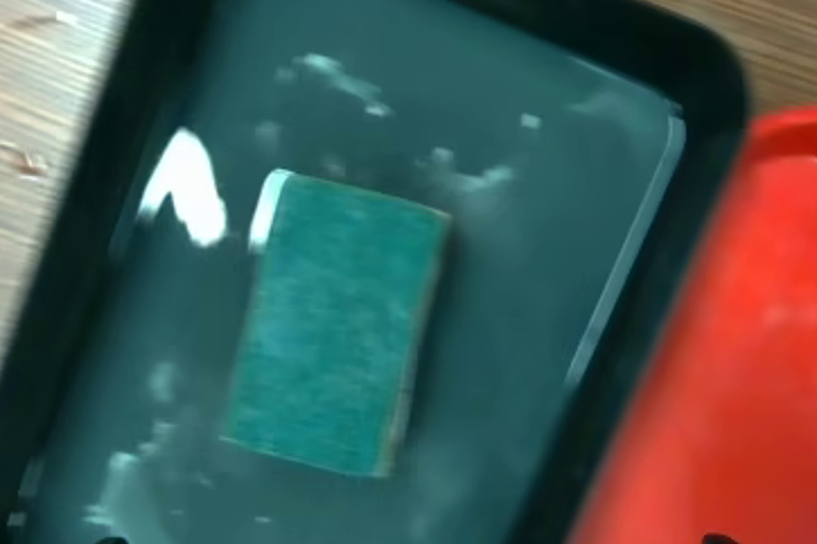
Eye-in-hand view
Q1. How far does the green rectangular sponge extend at its longest? Give it in mm. Leave out the unit.
A1. 89

Q2. will need to grip the green rectangular sponge, how wide is it
Give it in mm. Leave out the unit.
A2. 55

Q3. how far the green rectangular sponge at pixel x=350, y=265 from the black tray at pixel x=59, y=407
Give it in mm. Leave out the unit.
A3. 122

